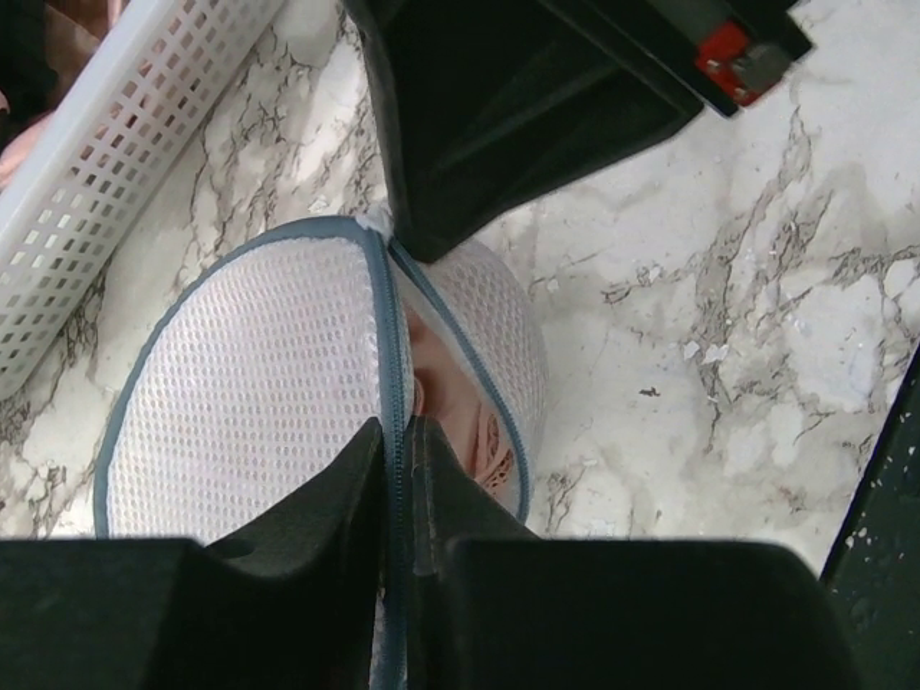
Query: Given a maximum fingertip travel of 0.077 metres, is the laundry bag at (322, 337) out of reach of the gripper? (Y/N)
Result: N.
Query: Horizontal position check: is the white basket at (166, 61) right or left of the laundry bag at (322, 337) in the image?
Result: left
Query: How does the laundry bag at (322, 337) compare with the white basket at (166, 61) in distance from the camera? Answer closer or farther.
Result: closer
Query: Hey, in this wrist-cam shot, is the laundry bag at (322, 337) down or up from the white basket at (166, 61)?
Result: down
